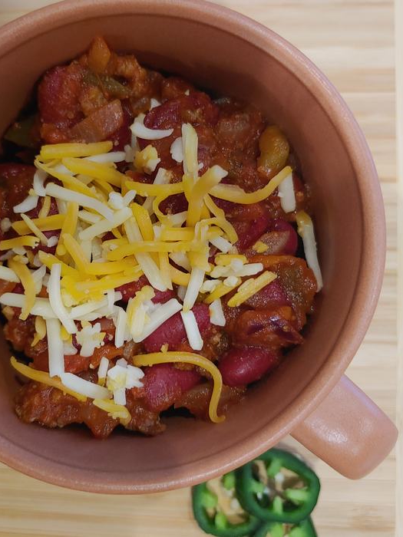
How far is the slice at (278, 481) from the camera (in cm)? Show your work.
Endpoints: (236, 485), (320, 485)
Physical size ≈ 3.0 cm
Apparent size = 320 - 236 = 84 px
Focal length ≈ 520 px
Depth = focal length · physical size / apparent size = 520 · 3.0 / 84 = 18.6 cm
